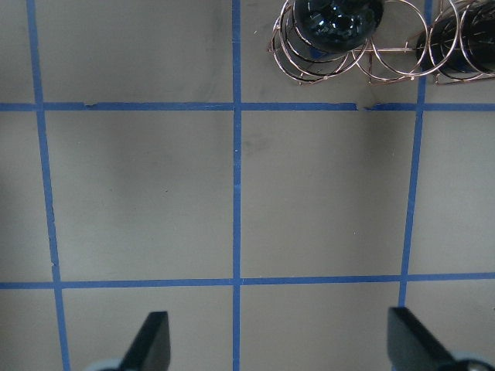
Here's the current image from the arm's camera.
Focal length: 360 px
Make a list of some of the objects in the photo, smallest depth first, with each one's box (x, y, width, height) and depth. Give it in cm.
- dark wine bottle: [293, 0, 91, 53]; 27.6 cm
- dark wine bottle: [416, 1, 79, 72]; 32.5 cm

